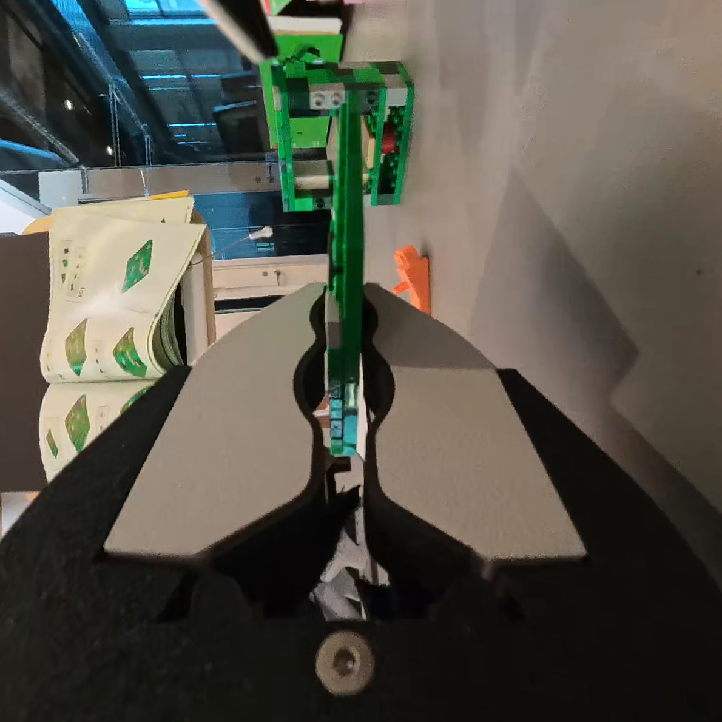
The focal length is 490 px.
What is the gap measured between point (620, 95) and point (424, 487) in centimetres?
8.0

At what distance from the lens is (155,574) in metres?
0.062

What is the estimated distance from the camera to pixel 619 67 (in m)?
0.088

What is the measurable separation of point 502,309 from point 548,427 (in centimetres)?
7.0

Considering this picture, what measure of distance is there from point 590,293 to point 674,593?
0.199 ft

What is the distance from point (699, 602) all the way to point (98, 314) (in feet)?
1.695

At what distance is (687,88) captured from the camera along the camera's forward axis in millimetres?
75

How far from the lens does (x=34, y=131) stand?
382.3cm

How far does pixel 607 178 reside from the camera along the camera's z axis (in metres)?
0.096

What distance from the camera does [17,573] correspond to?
0.061 m

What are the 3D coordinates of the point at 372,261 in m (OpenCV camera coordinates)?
(0.008, -0.079, 0.375)

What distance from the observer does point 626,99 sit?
8.8 centimetres

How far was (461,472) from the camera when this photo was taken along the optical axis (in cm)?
7.7

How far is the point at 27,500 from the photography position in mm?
3764

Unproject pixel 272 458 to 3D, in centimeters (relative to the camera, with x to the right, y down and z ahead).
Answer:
(-1.4, 1.5, 7.8)

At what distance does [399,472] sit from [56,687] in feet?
0.155

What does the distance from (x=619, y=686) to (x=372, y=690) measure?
0.024 m

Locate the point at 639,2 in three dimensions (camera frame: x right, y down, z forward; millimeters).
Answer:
(48, -62, 82)
